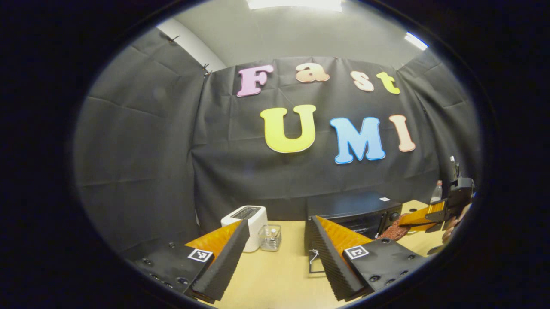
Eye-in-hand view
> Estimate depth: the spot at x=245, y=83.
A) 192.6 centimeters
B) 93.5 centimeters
B) 93.5 centimeters
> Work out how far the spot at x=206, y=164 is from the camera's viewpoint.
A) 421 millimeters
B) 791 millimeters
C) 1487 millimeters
B) 791 millimeters
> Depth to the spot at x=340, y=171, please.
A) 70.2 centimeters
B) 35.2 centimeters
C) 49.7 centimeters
A) 70.2 centimeters
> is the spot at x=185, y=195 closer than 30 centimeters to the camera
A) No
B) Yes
A) No
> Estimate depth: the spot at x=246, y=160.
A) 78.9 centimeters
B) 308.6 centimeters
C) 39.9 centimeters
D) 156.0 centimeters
A) 78.9 centimeters
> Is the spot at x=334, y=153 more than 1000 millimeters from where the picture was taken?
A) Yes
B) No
B) No
